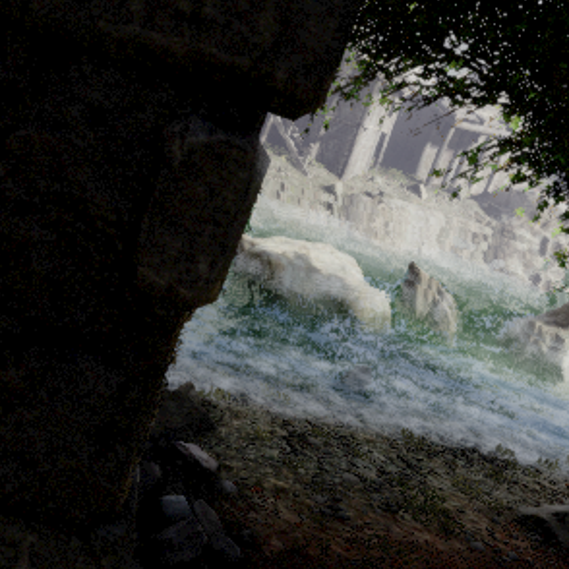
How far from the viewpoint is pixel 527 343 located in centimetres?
2541

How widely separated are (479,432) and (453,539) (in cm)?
684

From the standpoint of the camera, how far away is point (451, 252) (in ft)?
126

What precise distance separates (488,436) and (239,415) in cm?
695

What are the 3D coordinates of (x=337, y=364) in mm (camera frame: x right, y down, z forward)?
(1416, 2295, 18766)

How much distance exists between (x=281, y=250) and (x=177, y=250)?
2282 centimetres

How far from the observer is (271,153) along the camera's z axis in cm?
4086

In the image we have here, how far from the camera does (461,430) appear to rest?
1609 cm

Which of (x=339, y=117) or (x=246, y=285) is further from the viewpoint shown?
(x=339, y=117)

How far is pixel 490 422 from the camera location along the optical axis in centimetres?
1773

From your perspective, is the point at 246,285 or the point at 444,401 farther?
the point at 246,285

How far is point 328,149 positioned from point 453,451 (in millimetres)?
30099

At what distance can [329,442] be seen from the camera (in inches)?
484

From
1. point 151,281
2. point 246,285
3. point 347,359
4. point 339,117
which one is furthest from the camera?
point 339,117

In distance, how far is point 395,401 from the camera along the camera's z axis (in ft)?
55.1

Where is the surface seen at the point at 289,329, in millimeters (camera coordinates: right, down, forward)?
(61, 1442, 20512)

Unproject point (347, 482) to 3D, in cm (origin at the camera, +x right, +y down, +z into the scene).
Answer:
(94, 321, 1067)

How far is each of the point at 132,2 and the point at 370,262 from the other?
3139 centimetres

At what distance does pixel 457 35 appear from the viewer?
19.6 ft

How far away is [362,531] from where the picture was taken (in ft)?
29.9

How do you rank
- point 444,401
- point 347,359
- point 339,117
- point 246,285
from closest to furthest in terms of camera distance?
point 444,401 → point 347,359 → point 246,285 → point 339,117

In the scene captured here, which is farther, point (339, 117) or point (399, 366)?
point (339, 117)

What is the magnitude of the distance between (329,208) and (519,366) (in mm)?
15203
